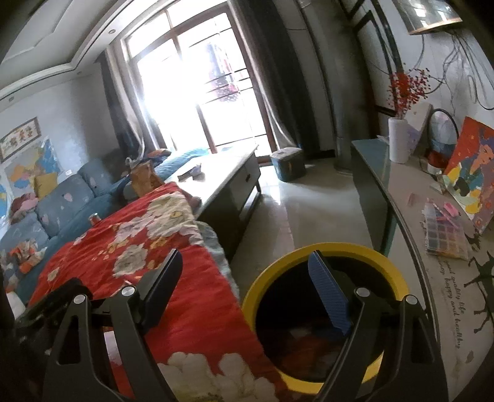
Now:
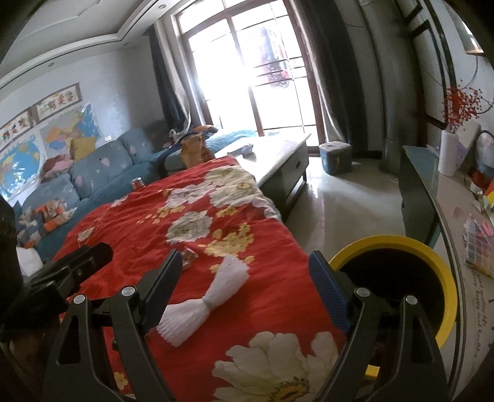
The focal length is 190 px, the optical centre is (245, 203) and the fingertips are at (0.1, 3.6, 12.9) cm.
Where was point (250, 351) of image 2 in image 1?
[169, 368]
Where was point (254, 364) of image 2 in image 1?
[174, 379]
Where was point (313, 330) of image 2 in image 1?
[221, 351]
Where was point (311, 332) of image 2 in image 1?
[219, 353]
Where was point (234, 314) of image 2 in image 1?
[158, 337]
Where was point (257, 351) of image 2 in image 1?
[174, 368]
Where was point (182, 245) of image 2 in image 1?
[123, 278]
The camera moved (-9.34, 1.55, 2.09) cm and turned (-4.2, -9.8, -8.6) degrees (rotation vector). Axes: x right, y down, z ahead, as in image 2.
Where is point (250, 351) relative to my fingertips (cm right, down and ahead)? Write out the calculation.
Same point in image 1: (169, 368)
Lens distortion: too large to triangulate
Depth ~ 15.1 cm
Right of the camera ~ 0.5 cm
Down from the camera ~ 15.1 cm
From the fingertips = (right, down, depth) - fingertips = (0.5, 15.1, 15.1) - (0.1, 3.6, 12.9) = (0.4, 11.5, 2.2) cm
Between the fingers? no
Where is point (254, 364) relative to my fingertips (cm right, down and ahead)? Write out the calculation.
Same point in image 1: (174, 379)
Lens distortion: too large to triangulate
Depth ~ 13.9 cm
Right of the camera ~ 0.9 cm
Down from the camera ~ 16.0 cm
From the fingertips = (right, down, depth) - fingertips = (0.9, 16.0, 13.9) - (0.1, 3.6, 12.9) = (0.8, 12.4, 1.0) cm
Between the fingers? no
